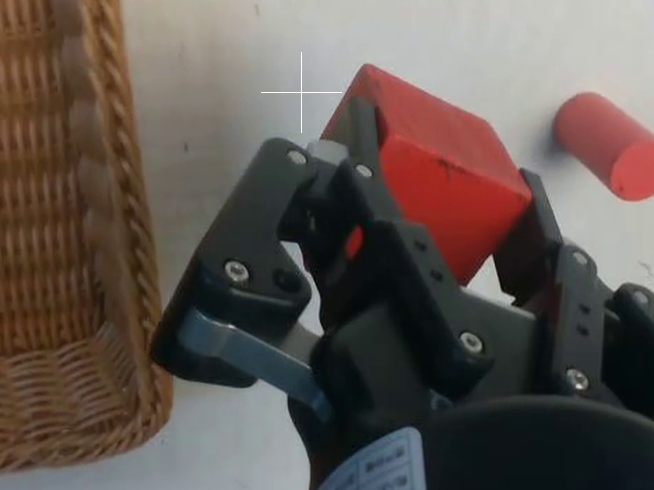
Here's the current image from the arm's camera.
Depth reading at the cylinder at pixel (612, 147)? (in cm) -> ~36.6 cm.
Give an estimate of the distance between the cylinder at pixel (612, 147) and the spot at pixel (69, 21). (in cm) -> ~22.5 cm.
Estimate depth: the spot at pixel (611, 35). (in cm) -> ~39.7 cm.
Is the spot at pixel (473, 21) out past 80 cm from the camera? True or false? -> False.
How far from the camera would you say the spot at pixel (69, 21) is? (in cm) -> ~32.4 cm.
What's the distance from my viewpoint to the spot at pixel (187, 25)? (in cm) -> ~36.5 cm.
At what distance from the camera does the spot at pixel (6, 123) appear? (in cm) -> ~35.7 cm.
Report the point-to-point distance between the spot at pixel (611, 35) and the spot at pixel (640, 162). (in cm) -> ~7.0 cm.
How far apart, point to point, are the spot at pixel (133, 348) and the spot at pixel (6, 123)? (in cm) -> ~10.6 cm.
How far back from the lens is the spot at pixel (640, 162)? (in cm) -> ~36.2 cm.
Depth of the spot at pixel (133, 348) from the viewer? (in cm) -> ~36.2 cm.
